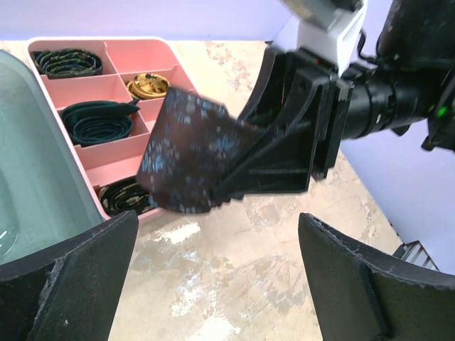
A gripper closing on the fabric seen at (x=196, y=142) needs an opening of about 6 centimeters.
